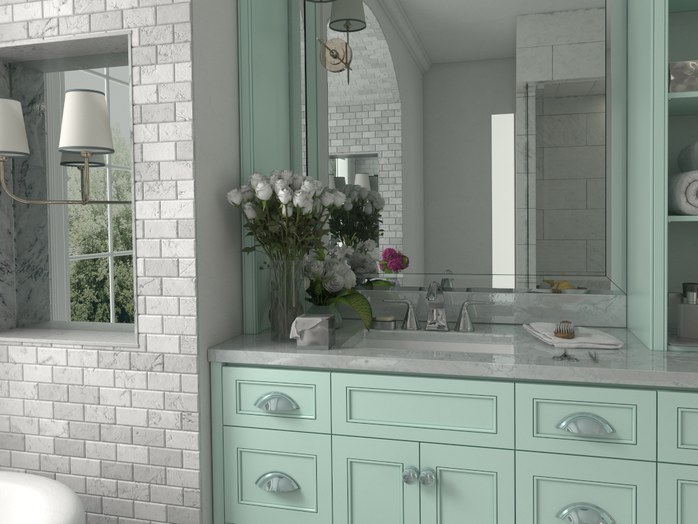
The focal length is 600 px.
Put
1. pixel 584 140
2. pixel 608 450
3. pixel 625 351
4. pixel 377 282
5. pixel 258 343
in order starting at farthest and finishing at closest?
pixel 377 282, pixel 584 140, pixel 258 343, pixel 625 351, pixel 608 450

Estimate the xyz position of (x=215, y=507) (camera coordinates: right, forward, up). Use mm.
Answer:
(-479, 2171, -975)

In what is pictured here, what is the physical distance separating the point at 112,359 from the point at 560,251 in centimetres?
181

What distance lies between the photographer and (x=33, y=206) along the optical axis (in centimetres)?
246

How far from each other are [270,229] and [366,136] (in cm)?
78

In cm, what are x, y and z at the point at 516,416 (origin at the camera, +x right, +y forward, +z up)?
(52, 188, -56)

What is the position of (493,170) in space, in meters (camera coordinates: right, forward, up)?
(0.62, 2.58, 0.28)

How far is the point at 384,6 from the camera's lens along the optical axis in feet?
8.78

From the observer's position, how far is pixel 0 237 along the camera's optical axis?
2415 mm

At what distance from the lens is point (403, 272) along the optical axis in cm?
269

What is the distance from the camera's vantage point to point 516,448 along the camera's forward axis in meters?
1.89

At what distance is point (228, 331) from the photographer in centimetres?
231

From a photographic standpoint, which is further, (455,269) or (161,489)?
(455,269)

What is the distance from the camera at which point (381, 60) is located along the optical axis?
106 inches

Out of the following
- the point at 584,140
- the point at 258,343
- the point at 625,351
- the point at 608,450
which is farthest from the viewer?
the point at 584,140

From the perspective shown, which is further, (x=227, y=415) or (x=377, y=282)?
(x=377, y=282)

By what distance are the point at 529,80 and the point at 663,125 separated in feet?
2.16

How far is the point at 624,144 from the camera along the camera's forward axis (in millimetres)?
2428

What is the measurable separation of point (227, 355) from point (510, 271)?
123cm

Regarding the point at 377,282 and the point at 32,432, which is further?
the point at 377,282

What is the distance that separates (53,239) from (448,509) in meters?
1.81

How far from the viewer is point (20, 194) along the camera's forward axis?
8.11 ft

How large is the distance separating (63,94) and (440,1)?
1.61 m
